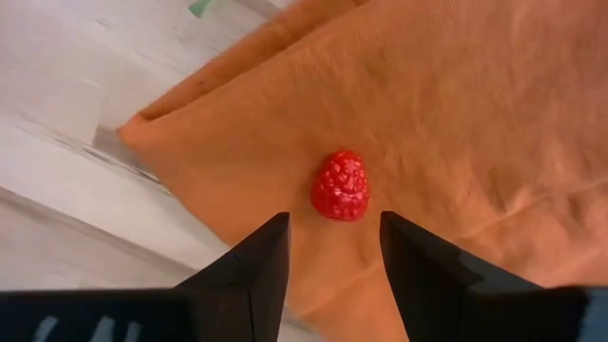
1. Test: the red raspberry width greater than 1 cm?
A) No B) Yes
B
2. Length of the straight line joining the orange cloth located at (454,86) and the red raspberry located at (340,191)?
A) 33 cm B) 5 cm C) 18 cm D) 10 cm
B
